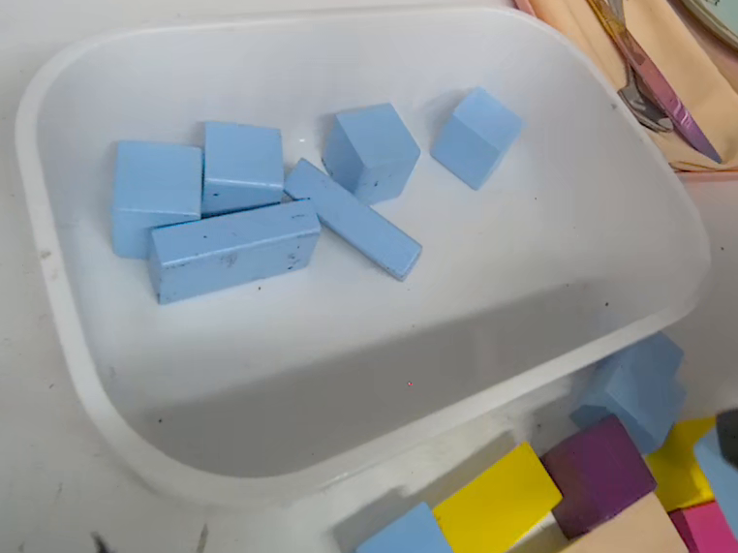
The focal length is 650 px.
Query: Need the yellow block at pixel [507, 500]'s length. Give it in millimeters. A rough figure will do.
Result: 46 millimetres
